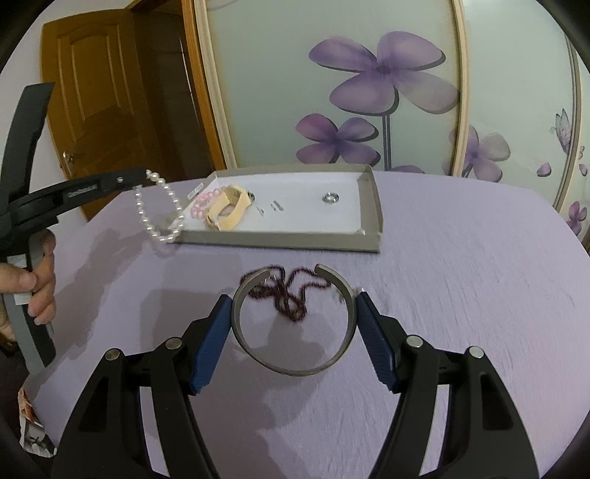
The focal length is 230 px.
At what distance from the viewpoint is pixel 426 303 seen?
17.8cm

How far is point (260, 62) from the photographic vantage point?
0.545 m

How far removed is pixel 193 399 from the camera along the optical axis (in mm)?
134

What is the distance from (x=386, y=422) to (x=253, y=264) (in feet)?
0.663

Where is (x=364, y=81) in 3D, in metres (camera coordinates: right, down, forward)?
(0.208, -0.472, 0.537)

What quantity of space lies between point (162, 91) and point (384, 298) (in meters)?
2.182

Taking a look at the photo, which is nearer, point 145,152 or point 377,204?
point 377,204

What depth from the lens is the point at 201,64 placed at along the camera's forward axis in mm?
543

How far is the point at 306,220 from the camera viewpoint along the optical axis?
30.0 centimetres

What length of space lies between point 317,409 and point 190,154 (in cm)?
236.2

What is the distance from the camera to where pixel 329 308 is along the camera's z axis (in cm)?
19.4

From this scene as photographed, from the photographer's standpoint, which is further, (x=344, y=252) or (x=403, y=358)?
(x=344, y=252)

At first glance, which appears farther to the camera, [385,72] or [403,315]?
[385,72]

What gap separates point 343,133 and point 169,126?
66.57 inches

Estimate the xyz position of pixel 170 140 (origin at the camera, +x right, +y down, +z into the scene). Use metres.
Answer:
(-1.090, -0.859, 1.643)

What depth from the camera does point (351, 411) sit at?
121 mm

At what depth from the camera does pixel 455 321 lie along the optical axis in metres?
0.157

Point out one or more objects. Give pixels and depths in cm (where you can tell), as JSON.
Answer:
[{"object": "wooden door", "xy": [100, 92]}, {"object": "dark red bead necklace", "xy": [291, 295]}, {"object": "tray", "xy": [372, 221], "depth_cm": 27.1}, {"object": "open silver cuff bangle", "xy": [291, 365]}]
